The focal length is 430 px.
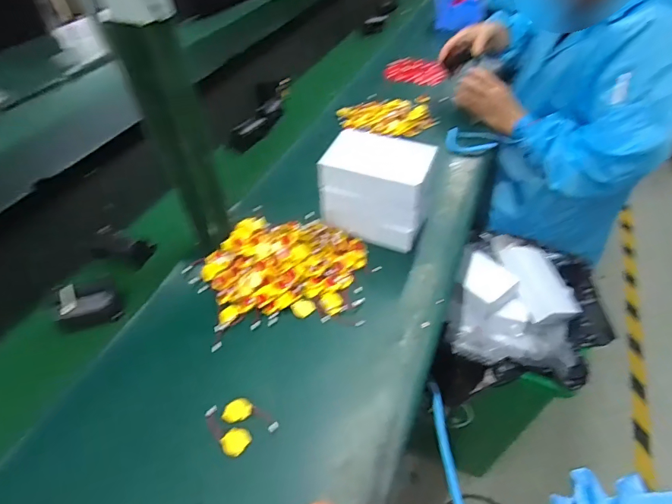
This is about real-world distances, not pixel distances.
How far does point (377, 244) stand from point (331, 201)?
0.091 m

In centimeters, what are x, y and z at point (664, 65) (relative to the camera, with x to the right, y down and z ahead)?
(51.8, -29.5, 64.2)

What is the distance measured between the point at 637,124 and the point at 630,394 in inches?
34.75

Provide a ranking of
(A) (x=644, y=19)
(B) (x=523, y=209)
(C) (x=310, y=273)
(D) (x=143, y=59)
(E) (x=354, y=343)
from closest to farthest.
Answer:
1. (D) (x=143, y=59)
2. (E) (x=354, y=343)
3. (C) (x=310, y=273)
4. (A) (x=644, y=19)
5. (B) (x=523, y=209)

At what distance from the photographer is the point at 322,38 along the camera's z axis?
1.253 meters

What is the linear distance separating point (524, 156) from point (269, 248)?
57.4 cm

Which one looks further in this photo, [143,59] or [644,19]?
[644,19]

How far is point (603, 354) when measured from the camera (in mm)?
1230

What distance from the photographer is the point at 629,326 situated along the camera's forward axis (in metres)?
1.360

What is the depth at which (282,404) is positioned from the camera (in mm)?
458

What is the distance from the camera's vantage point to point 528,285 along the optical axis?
749 millimetres

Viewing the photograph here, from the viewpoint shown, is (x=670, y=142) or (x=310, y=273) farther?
(x=670, y=142)

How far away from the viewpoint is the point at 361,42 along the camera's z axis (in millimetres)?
1238

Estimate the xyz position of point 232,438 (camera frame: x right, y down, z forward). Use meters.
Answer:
(-0.102, 0.186, 0.434)

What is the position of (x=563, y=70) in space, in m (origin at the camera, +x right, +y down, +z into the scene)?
(0.445, -0.354, 0.807)

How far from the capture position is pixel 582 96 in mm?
786

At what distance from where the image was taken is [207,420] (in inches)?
17.71

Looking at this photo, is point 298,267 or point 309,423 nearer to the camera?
point 309,423

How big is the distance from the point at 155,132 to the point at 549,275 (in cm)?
67.6

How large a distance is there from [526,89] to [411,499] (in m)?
1.000

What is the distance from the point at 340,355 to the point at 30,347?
36.8 cm

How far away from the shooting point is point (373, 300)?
54.9 centimetres

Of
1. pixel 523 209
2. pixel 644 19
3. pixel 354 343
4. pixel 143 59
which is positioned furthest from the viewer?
pixel 523 209
